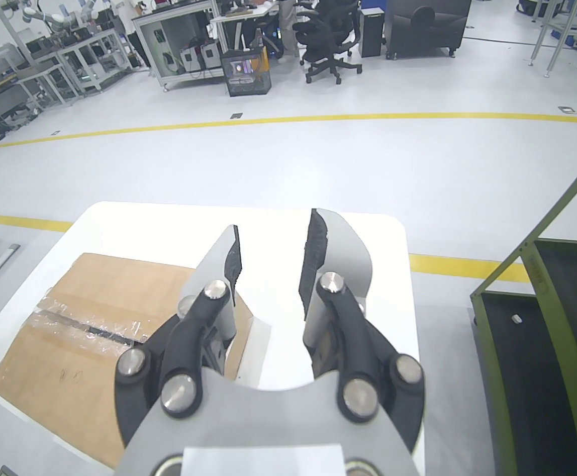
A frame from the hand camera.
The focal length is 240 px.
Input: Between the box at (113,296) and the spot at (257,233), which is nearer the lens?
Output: The box at (113,296), it seems.
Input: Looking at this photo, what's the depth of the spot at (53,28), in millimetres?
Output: Roughly 3174 millimetres from the viewpoint.
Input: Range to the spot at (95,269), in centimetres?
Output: It's about 40.4 centimetres away.
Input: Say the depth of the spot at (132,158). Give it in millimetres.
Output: The spot at (132,158) sits about 2187 millimetres away.
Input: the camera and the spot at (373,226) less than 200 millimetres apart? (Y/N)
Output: N
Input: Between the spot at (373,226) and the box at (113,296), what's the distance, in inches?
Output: Around 21.2 inches.
